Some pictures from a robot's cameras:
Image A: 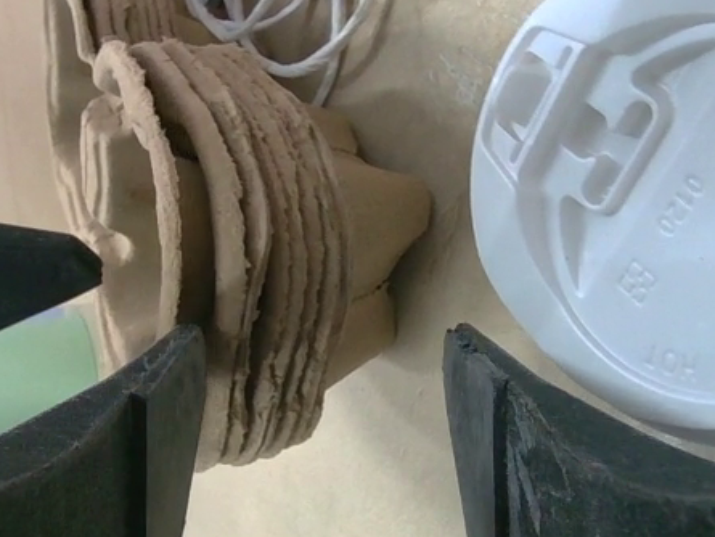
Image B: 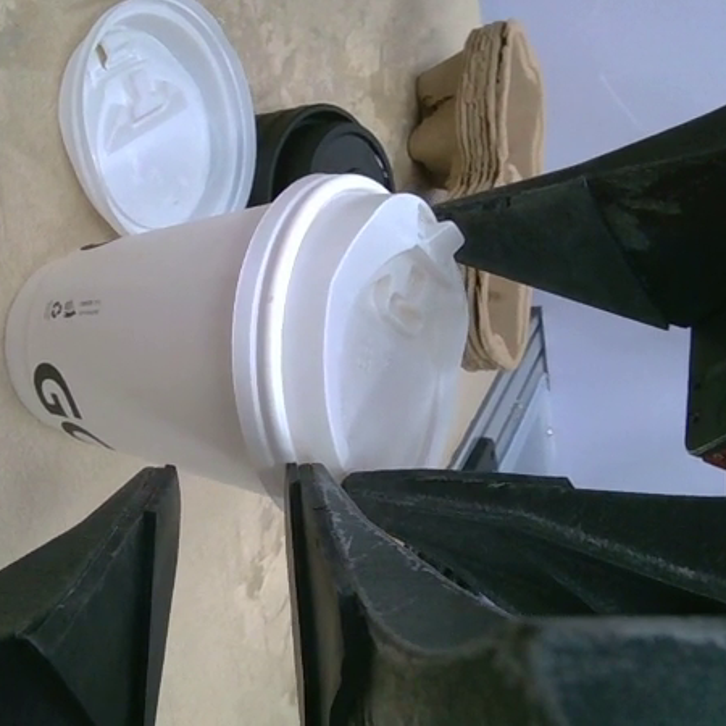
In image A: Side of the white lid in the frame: right.
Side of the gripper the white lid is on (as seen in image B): left
